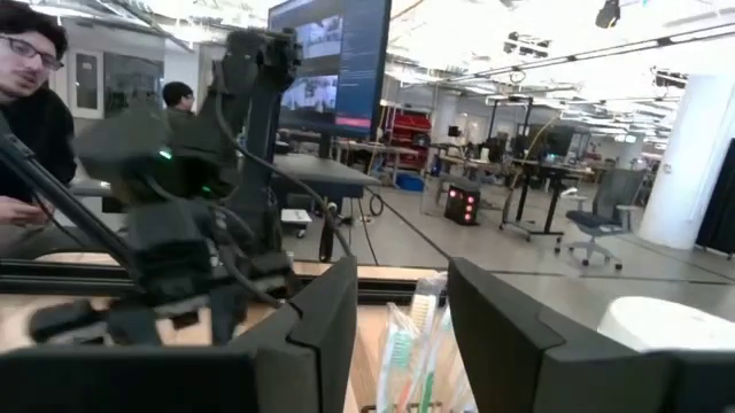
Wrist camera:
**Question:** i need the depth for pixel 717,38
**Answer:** About 4.310 m.

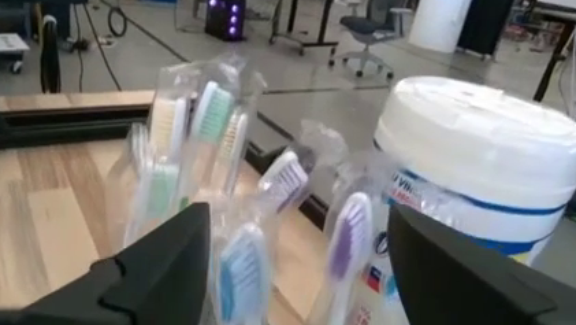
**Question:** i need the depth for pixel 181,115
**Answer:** About 0.210 m.

